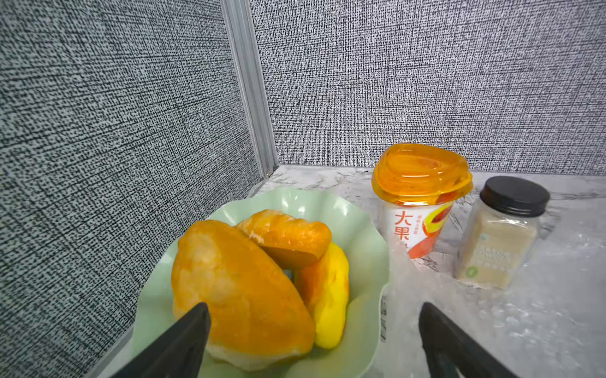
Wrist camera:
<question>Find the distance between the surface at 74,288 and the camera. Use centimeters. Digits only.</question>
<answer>22.5</answer>
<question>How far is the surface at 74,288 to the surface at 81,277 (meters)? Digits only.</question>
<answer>0.010</answer>
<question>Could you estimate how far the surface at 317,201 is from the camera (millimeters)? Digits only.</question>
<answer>276</answer>
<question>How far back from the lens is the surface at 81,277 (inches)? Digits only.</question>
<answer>9.1</answer>
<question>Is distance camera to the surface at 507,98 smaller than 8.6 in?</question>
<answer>no</answer>
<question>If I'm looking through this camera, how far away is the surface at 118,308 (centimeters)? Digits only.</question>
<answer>26.3</answer>
